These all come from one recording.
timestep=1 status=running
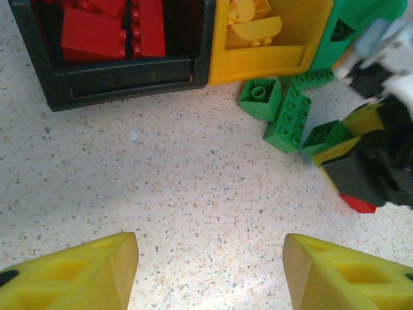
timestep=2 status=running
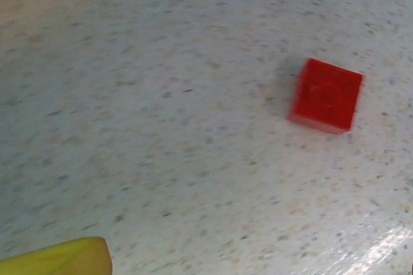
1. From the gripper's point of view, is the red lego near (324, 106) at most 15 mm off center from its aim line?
No
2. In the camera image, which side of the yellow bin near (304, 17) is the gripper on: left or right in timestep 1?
left
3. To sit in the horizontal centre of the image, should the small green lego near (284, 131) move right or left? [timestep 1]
left
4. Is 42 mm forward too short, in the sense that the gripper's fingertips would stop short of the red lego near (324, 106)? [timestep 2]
Yes
